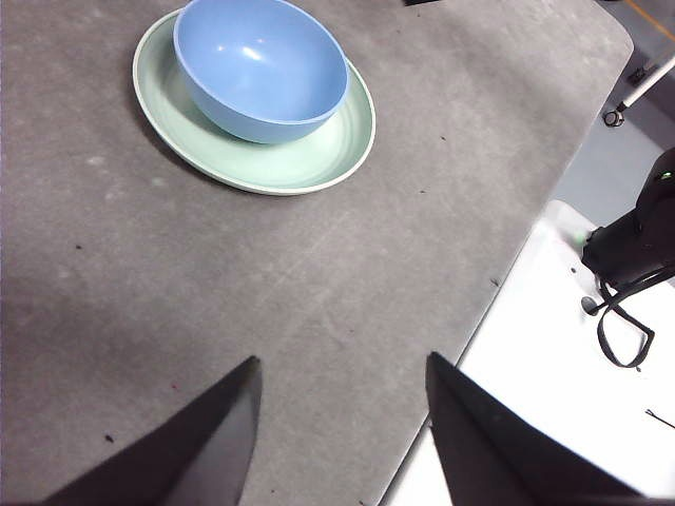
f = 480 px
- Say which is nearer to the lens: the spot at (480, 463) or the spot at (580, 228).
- the spot at (480, 463)
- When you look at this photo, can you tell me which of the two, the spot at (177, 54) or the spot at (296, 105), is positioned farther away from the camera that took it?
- the spot at (296, 105)
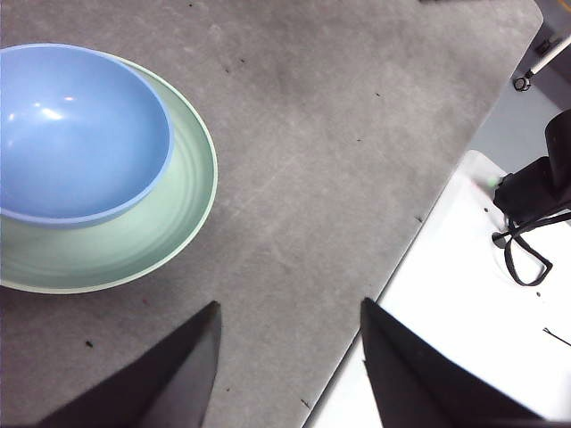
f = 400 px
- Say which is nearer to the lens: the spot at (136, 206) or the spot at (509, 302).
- the spot at (136, 206)
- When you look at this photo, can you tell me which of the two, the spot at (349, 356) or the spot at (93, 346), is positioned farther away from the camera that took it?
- the spot at (349, 356)
